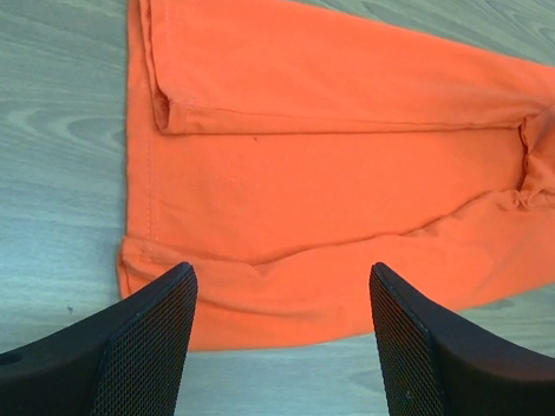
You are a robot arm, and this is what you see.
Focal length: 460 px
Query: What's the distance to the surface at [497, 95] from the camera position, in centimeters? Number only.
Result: 45.2
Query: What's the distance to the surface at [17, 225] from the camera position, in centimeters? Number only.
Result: 25.9
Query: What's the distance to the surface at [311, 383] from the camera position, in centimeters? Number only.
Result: 31.8
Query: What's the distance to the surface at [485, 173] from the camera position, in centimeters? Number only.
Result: 43.7
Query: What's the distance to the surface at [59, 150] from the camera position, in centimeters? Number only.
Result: 27.5
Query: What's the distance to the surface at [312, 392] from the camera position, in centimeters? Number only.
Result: 31.7
